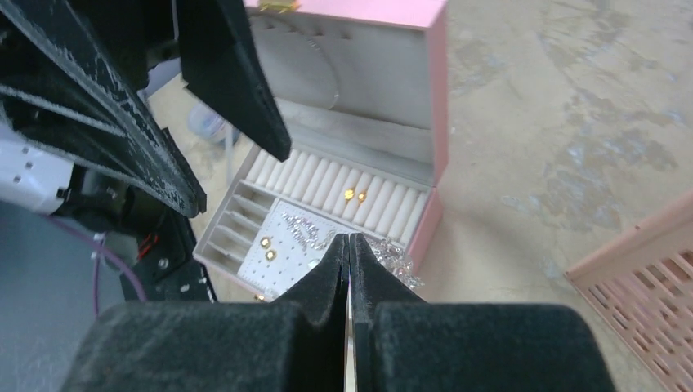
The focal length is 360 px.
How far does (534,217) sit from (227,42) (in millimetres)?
352

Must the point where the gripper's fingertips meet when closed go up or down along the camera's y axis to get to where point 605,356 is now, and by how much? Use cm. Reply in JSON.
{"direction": "down", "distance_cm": 12.7}

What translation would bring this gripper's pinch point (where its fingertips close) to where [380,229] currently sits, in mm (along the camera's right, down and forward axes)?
(29, 13, 209)

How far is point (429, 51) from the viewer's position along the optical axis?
21.7 centimetres

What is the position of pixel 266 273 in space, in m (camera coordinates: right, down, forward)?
(-0.091, 0.075, 0.372)

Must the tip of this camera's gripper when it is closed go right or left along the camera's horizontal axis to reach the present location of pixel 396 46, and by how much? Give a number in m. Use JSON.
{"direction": "right", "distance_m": 0.032}

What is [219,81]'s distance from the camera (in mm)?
160

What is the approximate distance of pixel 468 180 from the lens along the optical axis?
16.46 inches

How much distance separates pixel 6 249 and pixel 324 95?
0.680 meters

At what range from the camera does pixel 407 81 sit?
0.273 metres

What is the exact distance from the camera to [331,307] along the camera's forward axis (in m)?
0.072

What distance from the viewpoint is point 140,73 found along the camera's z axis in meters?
0.165

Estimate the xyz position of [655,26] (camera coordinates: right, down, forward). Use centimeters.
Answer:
(35.4, -20.5, 41.0)

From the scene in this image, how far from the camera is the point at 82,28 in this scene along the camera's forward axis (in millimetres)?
109

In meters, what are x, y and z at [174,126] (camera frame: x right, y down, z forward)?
(-0.310, -0.130, 0.612)

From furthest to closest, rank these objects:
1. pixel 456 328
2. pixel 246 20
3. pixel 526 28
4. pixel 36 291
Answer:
pixel 36 291, pixel 526 28, pixel 246 20, pixel 456 328

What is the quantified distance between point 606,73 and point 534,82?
0.077 m

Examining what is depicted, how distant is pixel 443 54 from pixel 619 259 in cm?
18.2

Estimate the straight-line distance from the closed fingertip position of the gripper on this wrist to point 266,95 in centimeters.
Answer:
7.1

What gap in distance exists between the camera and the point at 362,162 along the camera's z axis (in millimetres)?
377

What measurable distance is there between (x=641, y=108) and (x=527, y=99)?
0.116 m

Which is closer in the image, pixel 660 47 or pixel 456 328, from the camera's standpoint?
pixel 456 328

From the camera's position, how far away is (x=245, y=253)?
398 millimetres

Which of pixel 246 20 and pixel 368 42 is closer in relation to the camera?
pixel 246 20

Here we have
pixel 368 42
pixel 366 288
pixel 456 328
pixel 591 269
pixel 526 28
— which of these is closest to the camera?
pixel 456 328

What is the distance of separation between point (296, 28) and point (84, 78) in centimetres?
19.6

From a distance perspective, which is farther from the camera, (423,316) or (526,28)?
(526,28)
